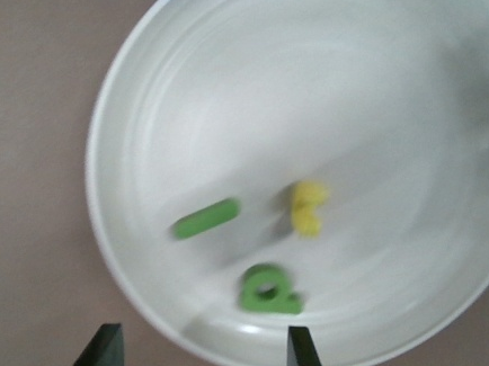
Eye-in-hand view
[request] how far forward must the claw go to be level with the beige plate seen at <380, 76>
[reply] ~4.4cm
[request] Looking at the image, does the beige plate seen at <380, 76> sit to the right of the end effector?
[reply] Yes
